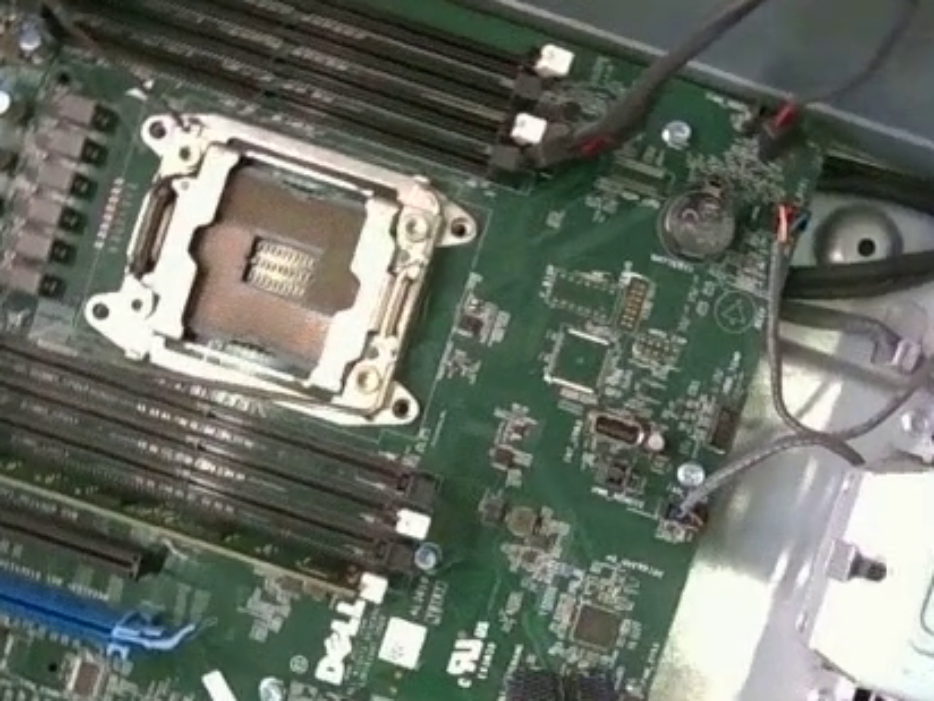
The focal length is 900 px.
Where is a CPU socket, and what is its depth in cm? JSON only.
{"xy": [279, 248], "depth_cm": 26.4}
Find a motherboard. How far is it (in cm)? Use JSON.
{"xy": [255, 418], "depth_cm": 26.3}
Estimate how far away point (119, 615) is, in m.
0.263
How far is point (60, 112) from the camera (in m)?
0.260
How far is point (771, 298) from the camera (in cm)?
25.0
